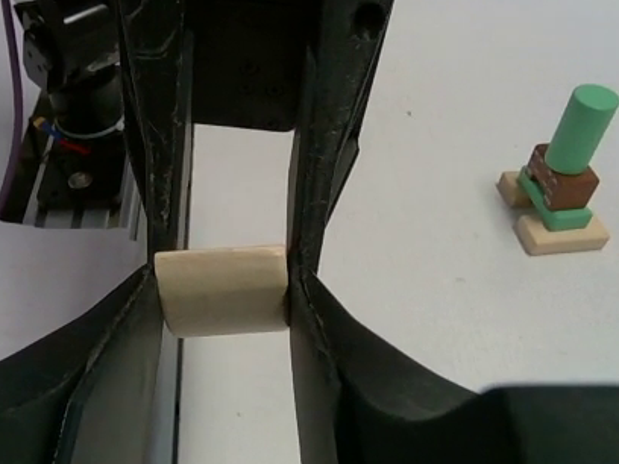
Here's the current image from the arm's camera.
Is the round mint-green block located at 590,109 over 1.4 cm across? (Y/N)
Y

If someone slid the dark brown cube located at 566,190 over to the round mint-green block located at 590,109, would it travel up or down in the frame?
up

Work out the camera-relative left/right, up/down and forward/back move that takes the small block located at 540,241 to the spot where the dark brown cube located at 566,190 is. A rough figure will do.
right: 1 cm, up: 4 cm and back: 2 cm

